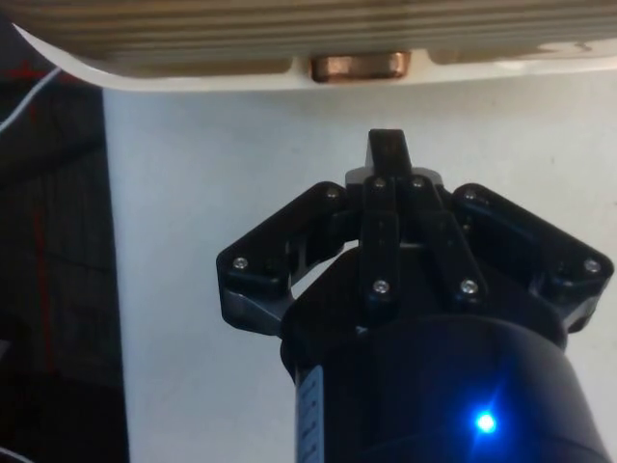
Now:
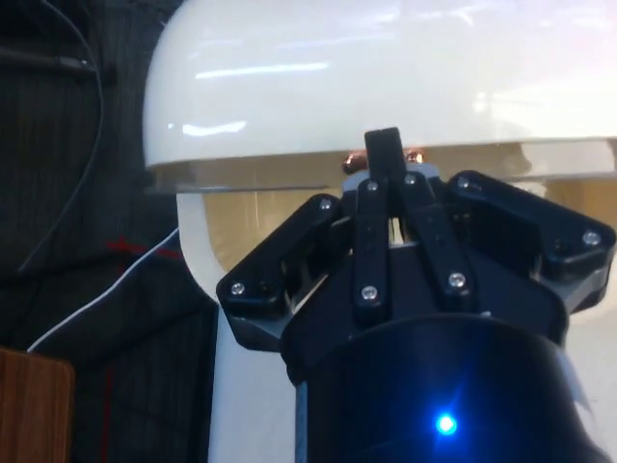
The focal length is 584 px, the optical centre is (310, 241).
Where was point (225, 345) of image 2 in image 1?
[119, 157]
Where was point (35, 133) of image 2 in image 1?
out of view
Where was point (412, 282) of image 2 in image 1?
moved
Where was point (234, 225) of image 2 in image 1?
out of view
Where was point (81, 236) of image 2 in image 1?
out of view
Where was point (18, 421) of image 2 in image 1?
out of view
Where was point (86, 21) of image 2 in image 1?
out of view
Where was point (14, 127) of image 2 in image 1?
out of view
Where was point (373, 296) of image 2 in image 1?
moved
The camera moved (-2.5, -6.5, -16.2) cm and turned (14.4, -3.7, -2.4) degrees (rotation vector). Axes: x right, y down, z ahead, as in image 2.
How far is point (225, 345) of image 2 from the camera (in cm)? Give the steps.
Same point in image 1: (119, 157)
Lens distortion: small
Without the rotation = (119, 157) rotated by (-14.4, 3.7, 2.4) degrees = (162, 298)
Parallax in x = 162 − 225 = -63 px
Pixels from centre = 162 − 310 = -148 px
Depth = (focal length × move right − pixels from centre × move ahead) ÷ parallax = (584 × (-2.5) − (-148) × (-16.2)) ÷ (-63) = (-1460 − 2397.6) ÷ (-63) = -3857.6 ÷ (-63) = 61.2 cm
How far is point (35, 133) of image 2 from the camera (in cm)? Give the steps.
Same point in image 1: out of view, so can't triangulate
Estimated depth ≈ 151.1 cm
